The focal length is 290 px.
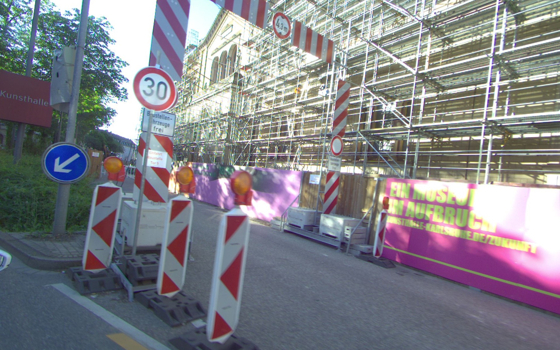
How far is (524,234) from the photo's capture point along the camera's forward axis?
203 inches

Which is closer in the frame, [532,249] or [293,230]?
[532,249]

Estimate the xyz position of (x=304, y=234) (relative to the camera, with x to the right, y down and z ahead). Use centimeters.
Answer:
(70, 146, 851)

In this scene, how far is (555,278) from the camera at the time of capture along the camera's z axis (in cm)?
478

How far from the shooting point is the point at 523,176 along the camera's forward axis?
10.3 m

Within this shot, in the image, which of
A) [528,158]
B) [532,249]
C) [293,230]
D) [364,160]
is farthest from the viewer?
[364,160]

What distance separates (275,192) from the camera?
10.9 meters

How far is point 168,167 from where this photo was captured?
552 centimetres

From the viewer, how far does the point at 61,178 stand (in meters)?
4.77

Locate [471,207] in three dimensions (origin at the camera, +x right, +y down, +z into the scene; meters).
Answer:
(3.87, 0.48, 5.86)

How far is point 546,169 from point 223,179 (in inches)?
485

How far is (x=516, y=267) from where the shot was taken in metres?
5.19

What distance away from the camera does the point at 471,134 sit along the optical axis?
11.2m

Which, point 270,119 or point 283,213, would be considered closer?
point 283,213

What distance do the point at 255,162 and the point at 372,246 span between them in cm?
1561

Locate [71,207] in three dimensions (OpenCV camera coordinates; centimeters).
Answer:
(-458, 52, 630)

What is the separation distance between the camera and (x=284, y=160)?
21843mm

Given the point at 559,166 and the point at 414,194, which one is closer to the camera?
the point at 414,194

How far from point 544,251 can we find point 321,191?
18.2 feet

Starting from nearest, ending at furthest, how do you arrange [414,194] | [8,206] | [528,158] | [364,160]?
[8,206] < [414,194] < [528,158] < [364,160]

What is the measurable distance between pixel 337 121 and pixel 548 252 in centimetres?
543

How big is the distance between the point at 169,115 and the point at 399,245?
584 cm

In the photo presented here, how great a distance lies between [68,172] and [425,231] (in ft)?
23.5
